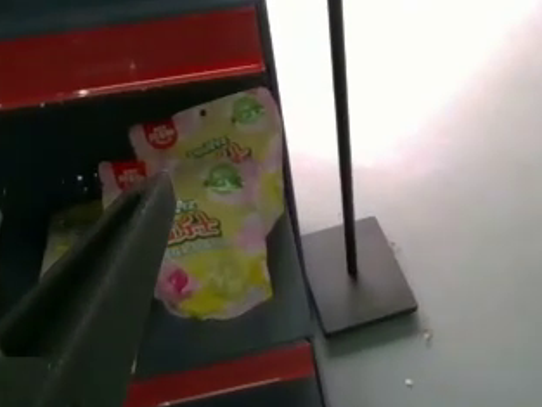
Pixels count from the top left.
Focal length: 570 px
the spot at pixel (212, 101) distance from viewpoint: 68.7cm
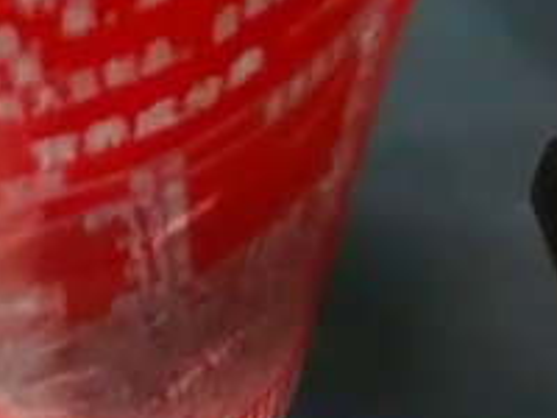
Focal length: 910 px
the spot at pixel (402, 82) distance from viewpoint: 20.9cm
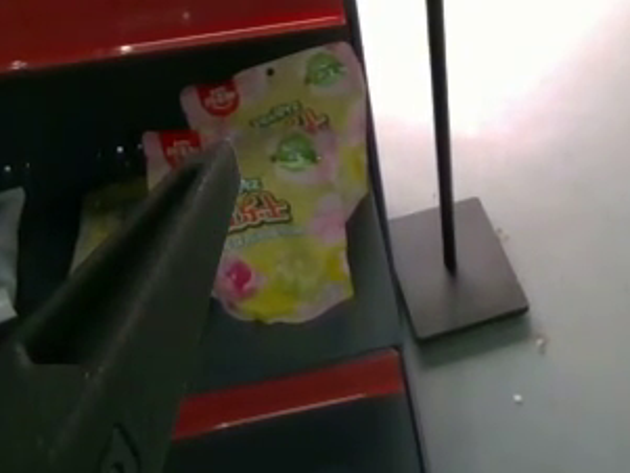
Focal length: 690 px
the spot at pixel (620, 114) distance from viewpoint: 151.4cm
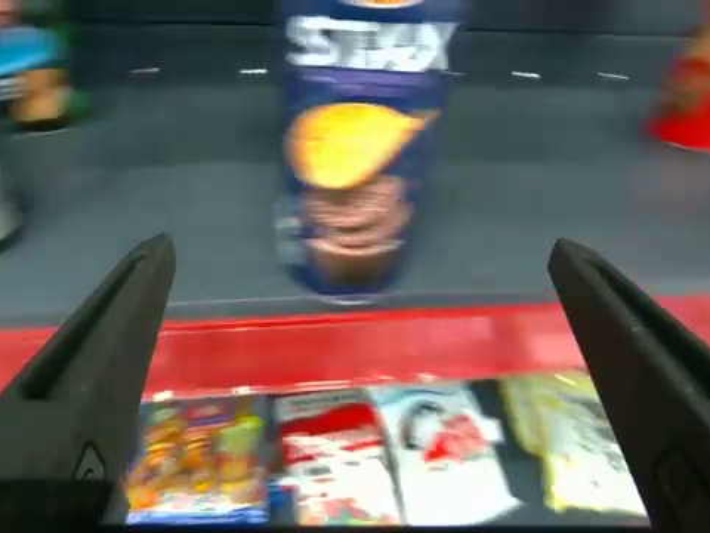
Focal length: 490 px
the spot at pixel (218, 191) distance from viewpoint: 30.9cm
